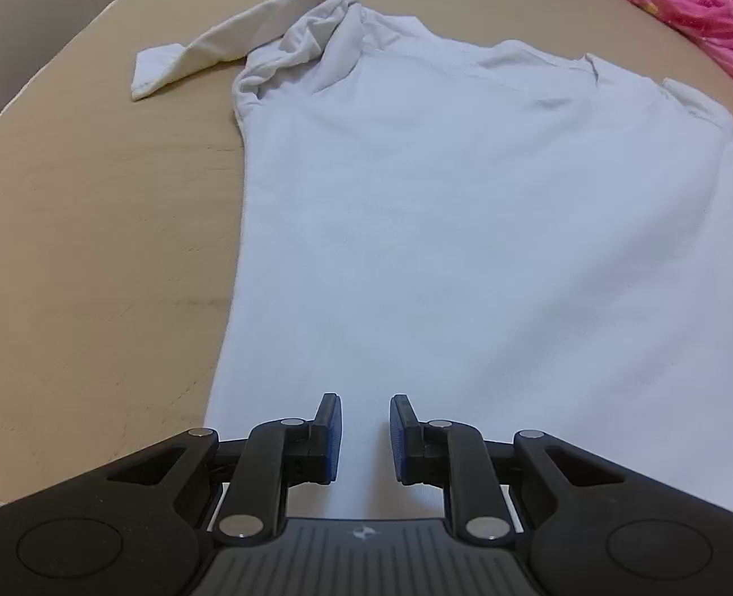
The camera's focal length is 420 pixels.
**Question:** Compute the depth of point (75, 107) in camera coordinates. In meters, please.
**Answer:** 0.337 meters, roughly.

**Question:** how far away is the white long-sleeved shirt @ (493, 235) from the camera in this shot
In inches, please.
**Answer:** Depth: 9.5 inches.

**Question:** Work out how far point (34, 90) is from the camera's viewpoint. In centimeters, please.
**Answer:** It's about 37.4 centimeters away.

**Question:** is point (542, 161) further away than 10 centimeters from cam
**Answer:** Yep.

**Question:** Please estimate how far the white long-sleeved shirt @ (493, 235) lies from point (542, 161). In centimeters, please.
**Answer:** Roughly 10.0 centimeters in a straight line.

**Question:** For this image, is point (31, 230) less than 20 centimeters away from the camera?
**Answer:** Nope.

